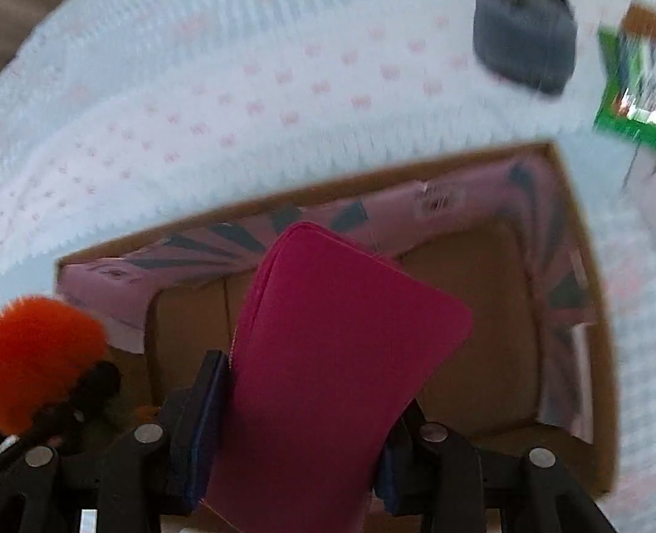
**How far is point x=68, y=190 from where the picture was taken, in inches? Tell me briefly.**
In this image, the depth of point x=68, y=190 is roughly 14.4 inches.

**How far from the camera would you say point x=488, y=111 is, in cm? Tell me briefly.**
The estimated depth of point x=488, y=111 from the camera is 25.5 centimetres.

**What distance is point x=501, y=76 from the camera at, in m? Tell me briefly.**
The range from the camera to point x=501, y=76 is 0.255 metres.

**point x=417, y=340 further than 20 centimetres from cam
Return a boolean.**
false

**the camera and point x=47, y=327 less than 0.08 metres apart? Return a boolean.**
false

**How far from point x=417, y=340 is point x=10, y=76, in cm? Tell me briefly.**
As the crow flies, point x=10, y=76 to point x=417, y=340 is 88.9 centimetres.

